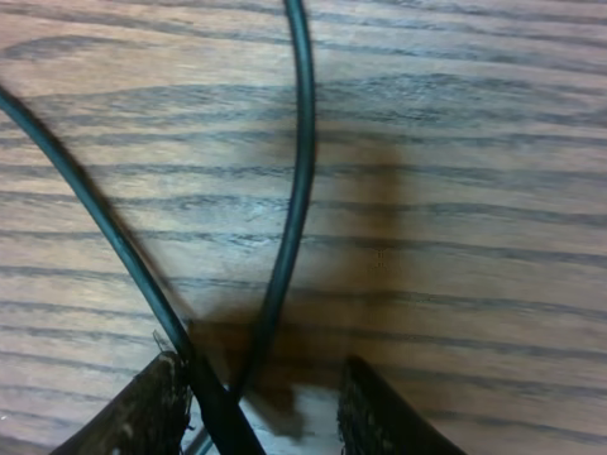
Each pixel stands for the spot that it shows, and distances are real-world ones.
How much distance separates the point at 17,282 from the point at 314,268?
7.9 centimetres

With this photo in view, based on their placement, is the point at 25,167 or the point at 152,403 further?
the point at 25,167

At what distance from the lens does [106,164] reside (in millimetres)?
98

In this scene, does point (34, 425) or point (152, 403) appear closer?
point (152, 403)

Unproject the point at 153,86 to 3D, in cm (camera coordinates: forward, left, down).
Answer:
(9.4, 3.6, -3.3)

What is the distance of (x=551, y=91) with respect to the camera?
0.293ft

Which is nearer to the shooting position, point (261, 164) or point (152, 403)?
point (152, 403)

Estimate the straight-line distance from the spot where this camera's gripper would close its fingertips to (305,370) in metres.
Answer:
0.010

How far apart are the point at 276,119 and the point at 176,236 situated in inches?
1.46

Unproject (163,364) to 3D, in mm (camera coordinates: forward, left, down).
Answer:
(82, 29, 28)

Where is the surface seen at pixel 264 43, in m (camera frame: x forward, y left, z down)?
(0.092, 0.009, -0.041)

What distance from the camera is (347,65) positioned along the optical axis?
0.299 feet

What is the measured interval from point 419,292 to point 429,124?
3.8 centimetres

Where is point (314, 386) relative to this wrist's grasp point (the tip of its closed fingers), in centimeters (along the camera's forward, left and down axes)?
(0.7, -1.0, 0.5)

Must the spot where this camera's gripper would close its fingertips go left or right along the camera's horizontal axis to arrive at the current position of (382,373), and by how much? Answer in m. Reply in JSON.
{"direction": "right", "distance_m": 0.027}

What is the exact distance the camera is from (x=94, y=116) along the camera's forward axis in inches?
3.79

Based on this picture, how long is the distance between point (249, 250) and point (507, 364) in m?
0.065

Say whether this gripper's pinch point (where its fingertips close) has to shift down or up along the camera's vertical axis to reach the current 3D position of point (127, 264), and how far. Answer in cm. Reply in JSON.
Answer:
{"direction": "up", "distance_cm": 2.5}

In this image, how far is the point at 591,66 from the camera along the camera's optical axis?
8.8 centimetres

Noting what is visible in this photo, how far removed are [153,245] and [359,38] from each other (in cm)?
6.8

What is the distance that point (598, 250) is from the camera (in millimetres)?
93

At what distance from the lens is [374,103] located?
0.092m

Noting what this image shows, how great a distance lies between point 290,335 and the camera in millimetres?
100

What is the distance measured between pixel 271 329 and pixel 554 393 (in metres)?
0.066

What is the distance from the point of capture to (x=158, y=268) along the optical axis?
0.100 m
